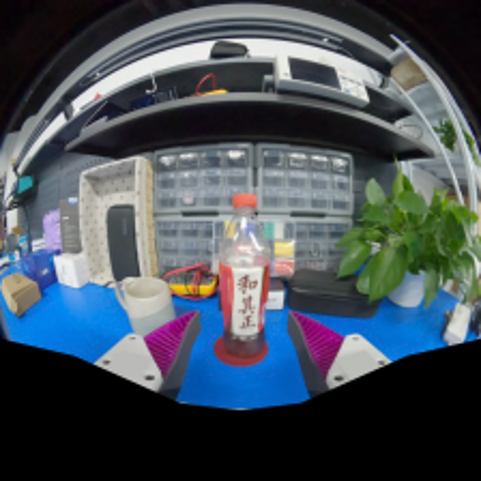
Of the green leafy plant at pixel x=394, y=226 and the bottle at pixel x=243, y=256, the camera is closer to the bottle.
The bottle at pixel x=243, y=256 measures 5.3 cm across.
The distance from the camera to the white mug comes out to 22.2 cm.
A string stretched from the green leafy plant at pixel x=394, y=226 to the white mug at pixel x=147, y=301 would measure 45.6 cm.
